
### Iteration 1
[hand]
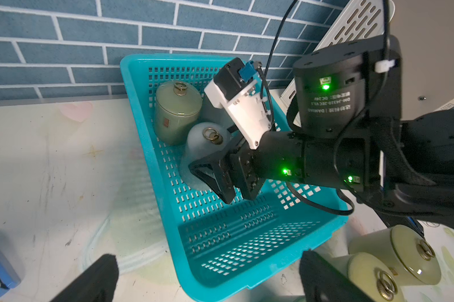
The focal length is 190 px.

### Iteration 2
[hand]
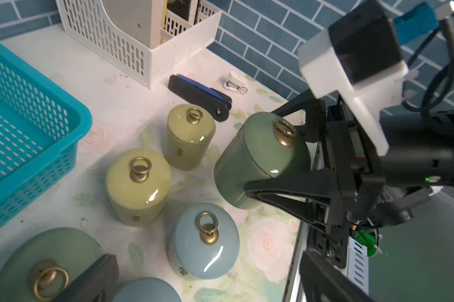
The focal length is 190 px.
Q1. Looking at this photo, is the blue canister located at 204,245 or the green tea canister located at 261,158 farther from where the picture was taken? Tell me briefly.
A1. The blue canister, by depth.

